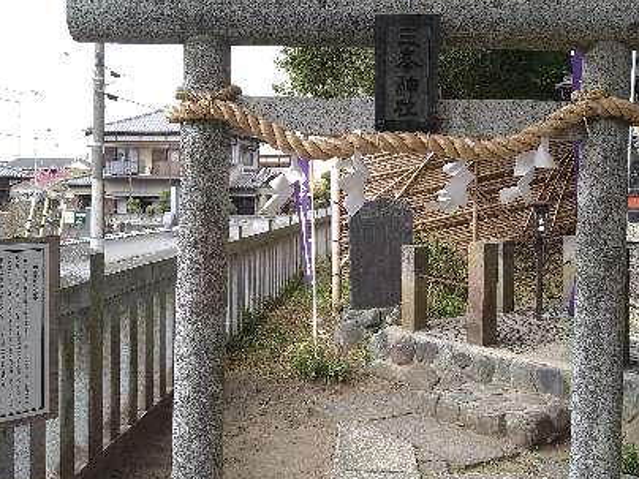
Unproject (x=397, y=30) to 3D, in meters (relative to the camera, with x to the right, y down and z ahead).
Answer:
(0.35, -0.93, 3.29)

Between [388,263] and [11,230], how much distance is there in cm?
973

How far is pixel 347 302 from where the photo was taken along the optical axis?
35.6 feet

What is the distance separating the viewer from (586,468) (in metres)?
3.42

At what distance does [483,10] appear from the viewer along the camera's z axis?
331cm

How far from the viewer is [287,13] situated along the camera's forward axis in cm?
332

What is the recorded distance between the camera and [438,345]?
790cm

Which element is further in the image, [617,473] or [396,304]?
[396,304]

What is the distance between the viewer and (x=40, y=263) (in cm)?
362

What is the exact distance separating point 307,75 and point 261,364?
6.86 meters

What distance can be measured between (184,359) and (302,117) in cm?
122

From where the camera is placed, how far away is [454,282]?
33.4 feet

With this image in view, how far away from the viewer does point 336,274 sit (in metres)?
11.1

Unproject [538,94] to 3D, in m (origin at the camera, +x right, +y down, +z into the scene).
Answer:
(4.44, -2.95, 14.86)

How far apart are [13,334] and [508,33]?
2.62 m

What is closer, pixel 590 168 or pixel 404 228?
pixel 590 168

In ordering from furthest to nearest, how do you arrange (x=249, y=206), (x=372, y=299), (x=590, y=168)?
(x=249, y=206) → (x=372, y=299) → (x=590, y=168)

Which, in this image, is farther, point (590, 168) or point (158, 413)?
point (158, 413)

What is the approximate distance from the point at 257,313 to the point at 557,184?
236 inches

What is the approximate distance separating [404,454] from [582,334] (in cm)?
270

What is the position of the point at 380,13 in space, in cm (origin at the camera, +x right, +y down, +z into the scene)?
(27, -101, 330)

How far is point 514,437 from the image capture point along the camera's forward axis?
19.9 feet

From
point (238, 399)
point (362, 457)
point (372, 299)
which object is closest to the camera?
point (362, 457)
